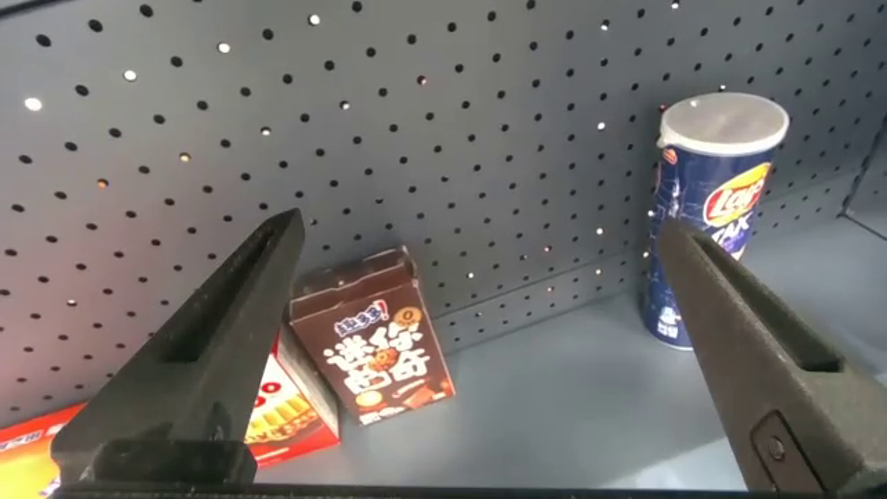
[INFO] the back can seen at (710, 208) vs the brown box seen at (370, 351) nearer camera: The back can.
[INFO] the brown box seen at (370, 351)_width: 3.6 inches.
[INFO] point-to-point distance the brown box seen at (370, 351)–the back can seen at (710, 208): 10.1 inches.
